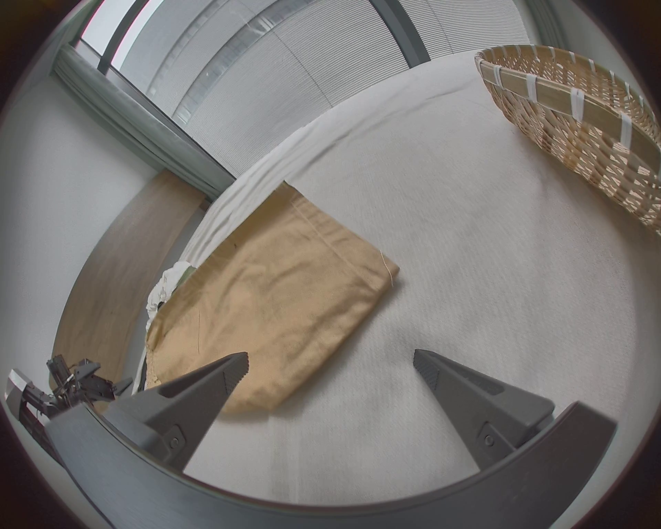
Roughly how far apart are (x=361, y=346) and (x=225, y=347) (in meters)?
0.15

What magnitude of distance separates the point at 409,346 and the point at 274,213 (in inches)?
9.72

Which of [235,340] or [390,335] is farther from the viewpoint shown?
[235,340]

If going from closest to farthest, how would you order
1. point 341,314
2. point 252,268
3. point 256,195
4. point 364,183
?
1. point 341,314
2. point 364,183
3. point 252,268
4. point 256,195

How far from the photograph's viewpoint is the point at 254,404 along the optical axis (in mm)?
102

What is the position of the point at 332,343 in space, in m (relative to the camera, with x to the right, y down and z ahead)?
(0.002, 0.050, 0.110)

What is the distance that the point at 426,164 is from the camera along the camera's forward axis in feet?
0.49

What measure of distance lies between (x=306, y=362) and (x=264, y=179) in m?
0.51

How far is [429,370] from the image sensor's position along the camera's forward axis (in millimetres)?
66

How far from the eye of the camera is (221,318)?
0.643ft

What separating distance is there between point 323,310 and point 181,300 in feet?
0.99

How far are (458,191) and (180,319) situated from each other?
0.43 metres

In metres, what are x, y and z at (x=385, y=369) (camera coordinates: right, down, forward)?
(0.031, 0.058, 0.089)

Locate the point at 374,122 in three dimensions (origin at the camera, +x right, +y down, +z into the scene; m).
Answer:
(0.085, -0.266, 0.273)

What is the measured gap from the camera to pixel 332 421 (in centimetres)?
8.8

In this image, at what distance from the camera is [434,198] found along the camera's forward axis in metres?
0.12

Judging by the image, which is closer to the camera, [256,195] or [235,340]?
[235,340]

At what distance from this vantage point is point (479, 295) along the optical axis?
7.8 cm

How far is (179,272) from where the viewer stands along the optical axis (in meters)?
0.47

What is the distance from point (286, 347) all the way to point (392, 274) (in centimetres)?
8.7

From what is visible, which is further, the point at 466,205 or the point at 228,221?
the point at 228,221

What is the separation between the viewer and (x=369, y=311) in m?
0.11

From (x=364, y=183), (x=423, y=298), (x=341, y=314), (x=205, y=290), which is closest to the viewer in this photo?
(x=423, y=298)
